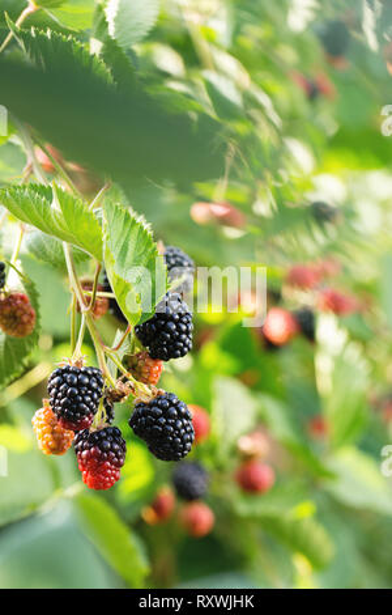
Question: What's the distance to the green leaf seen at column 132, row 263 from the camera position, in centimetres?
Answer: Approx. 31.9cm

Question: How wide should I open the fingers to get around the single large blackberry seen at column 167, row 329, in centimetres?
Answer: Approx. 1.8cm

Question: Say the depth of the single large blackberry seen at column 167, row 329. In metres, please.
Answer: Approx. 0.334m

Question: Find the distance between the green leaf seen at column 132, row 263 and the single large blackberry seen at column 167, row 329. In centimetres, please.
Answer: Approx. 2.9cm

